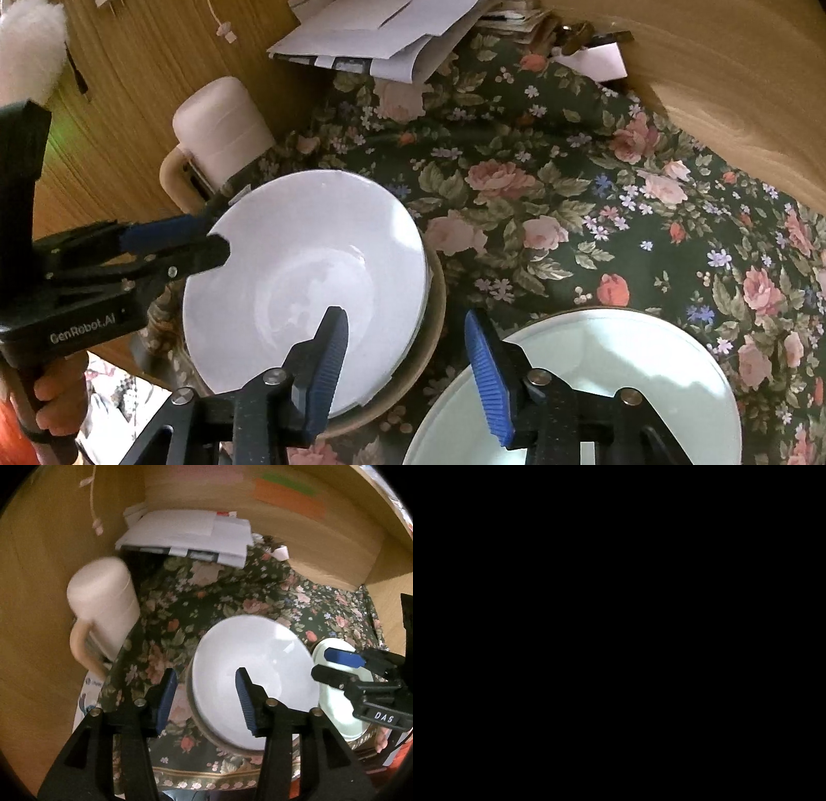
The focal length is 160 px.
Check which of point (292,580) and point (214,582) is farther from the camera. Point (292,580)
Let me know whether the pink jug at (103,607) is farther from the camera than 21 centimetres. Nope
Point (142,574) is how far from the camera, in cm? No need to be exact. About 27 centimetres
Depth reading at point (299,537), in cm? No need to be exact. About 32 centimetres
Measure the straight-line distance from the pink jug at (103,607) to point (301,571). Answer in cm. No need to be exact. About 51 centimetres
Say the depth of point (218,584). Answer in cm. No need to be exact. About 31 centimetres
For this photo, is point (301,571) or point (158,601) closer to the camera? Point (158,601)
